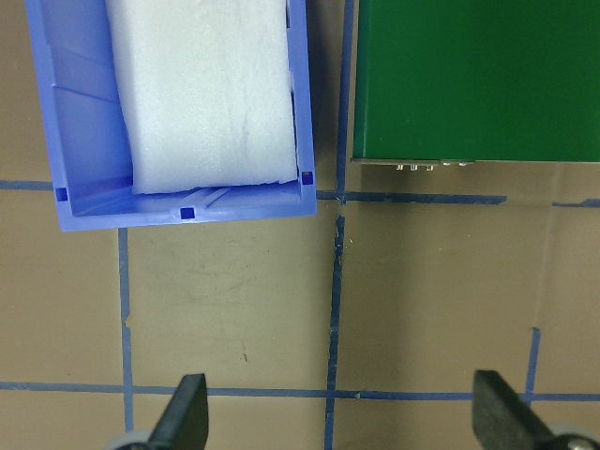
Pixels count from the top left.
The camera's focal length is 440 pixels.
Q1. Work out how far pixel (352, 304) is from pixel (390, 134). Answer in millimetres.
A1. From pixel (352, 304) to pixel (390, 134) it is 207mm.

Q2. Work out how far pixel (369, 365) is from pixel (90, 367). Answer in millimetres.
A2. From pixel (369, 365) to pixel (90, 367) it is 331mm.

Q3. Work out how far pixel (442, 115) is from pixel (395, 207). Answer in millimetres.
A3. From pixel (442, 115) to pixel (395, 207) it is 123mm.

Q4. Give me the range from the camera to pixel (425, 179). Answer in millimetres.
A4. Pixel (425, 179) is at a depth of 482mm.

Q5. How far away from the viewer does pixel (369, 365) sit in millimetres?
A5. Pixel (369, 365) is at a depth of 523mm.

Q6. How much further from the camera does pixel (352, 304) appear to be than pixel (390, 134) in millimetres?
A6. Behind pixel (390, 134), at a greater camera distance, sits pixel (352, 304), by 110mm.

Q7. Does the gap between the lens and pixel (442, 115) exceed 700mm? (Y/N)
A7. N.

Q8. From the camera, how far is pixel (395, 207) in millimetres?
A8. From the lens, pixel (395, 207) is about 487mm away.

